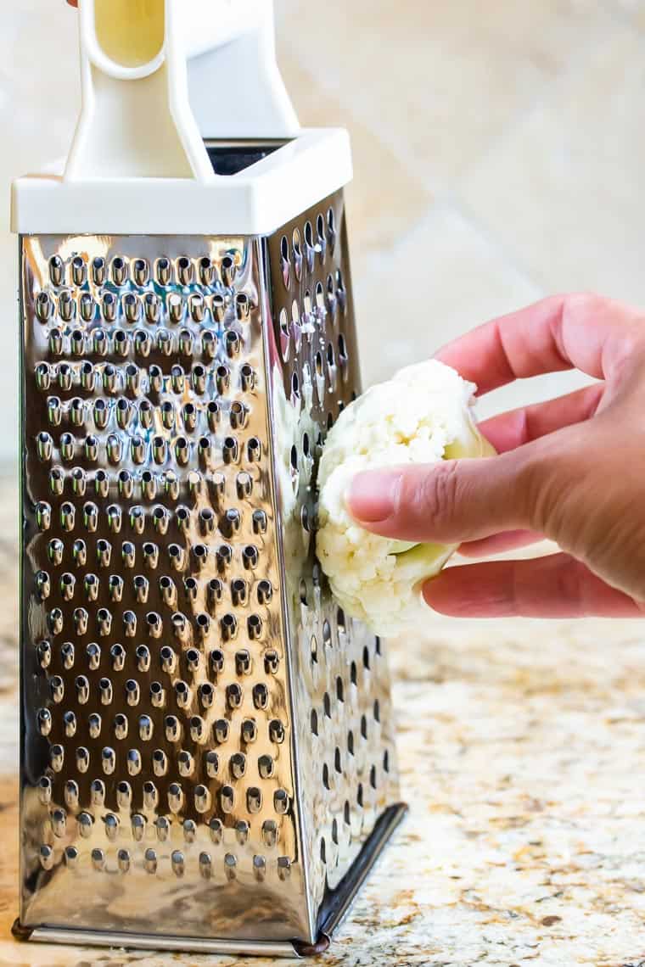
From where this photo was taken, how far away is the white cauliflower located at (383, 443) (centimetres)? Looks like 55 centimetres.
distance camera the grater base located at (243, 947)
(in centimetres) About 56 centimetres from the camera.
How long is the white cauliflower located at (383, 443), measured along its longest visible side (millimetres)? It measures roughly 74 millimetres.
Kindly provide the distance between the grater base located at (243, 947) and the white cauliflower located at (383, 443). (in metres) My estimate is 0.15 metres.
